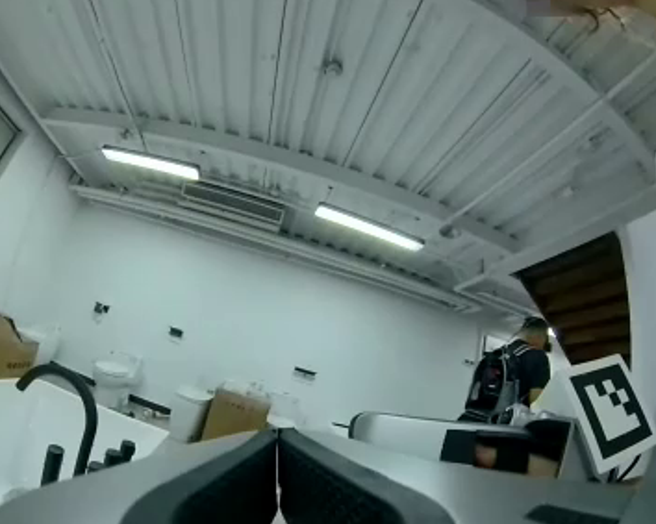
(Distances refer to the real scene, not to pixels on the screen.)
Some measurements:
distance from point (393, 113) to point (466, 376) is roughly 4.0 meters
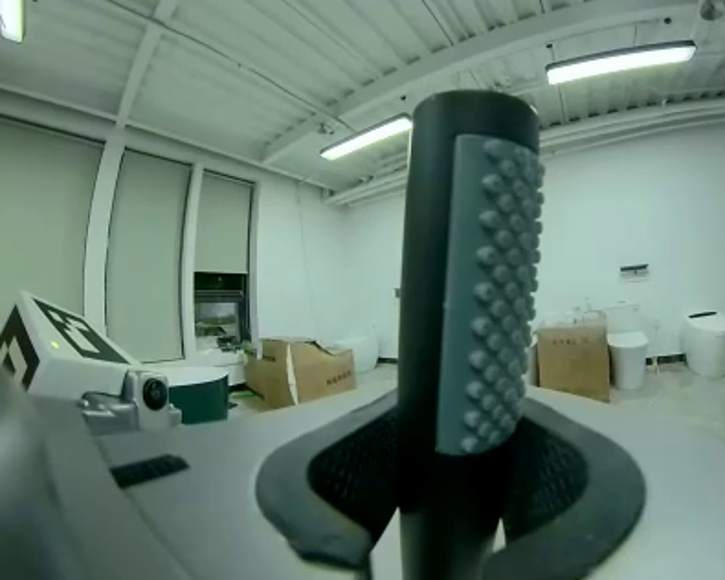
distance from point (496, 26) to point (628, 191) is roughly 2.2 meters
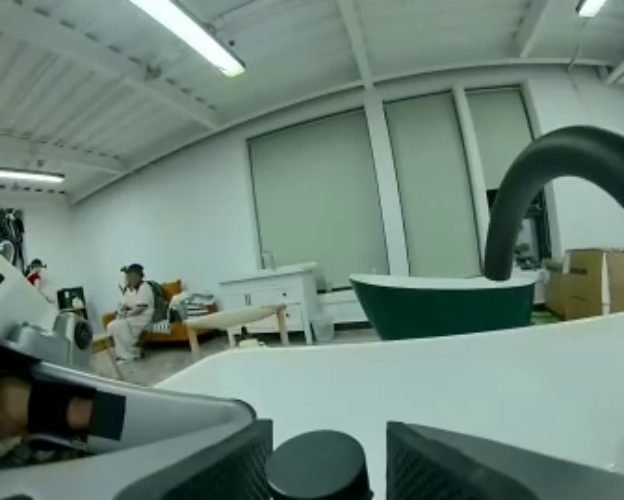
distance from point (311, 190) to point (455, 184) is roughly 1.7 meters
